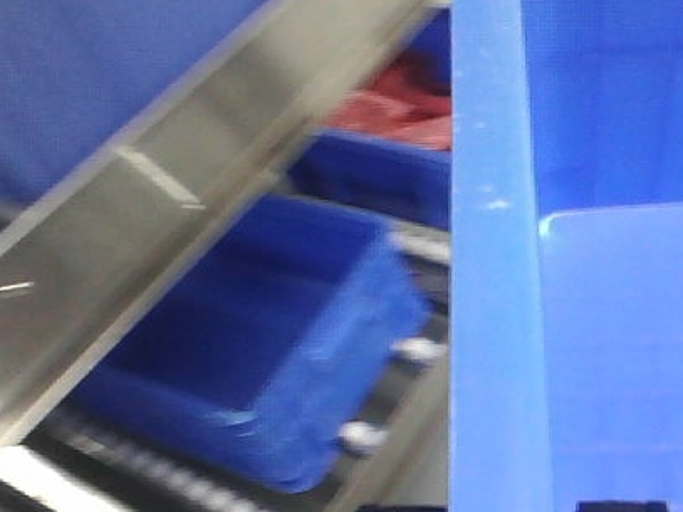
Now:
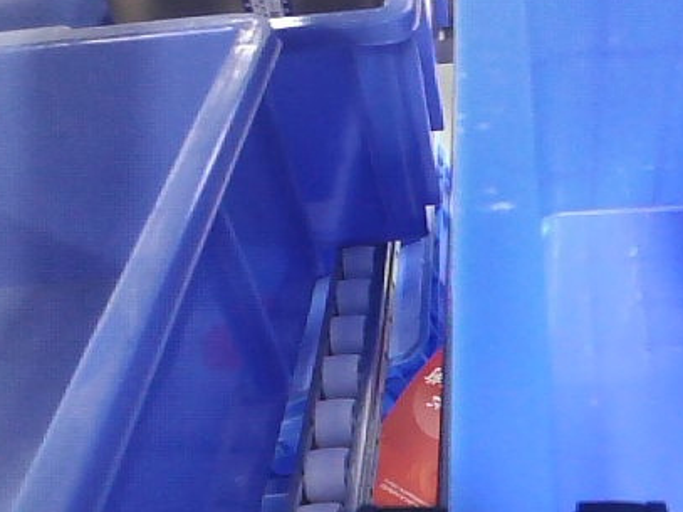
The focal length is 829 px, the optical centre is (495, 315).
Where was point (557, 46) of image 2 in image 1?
[552, 40]
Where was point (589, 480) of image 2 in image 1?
[585, 478]
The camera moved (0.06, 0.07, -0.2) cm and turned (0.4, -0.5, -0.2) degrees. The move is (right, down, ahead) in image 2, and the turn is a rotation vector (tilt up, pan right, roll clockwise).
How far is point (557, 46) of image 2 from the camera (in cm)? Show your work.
Match in image 1: (552, 40)
Lens distortion: small
With the camera's turn undone = (552, 40) rotated by (-0.4, 0.5, 0.2) degrees = (560, 46)
Disparity in x = 560 - 557 = 3 px, too small to triangulate
Estimated depth ≈ 29.4 cm
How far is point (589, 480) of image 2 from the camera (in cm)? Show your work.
Match in image 1: (585, 478)
Lens distortion: small
With the camera's turn undone = (585, 478) rotated by (-0.4, 0.5, 0.2) degrees = (592, 485)
Disparity in y = 485 - 480 = 5 px, too small to triangulate
Estimated depth ≈ 30.0 cm
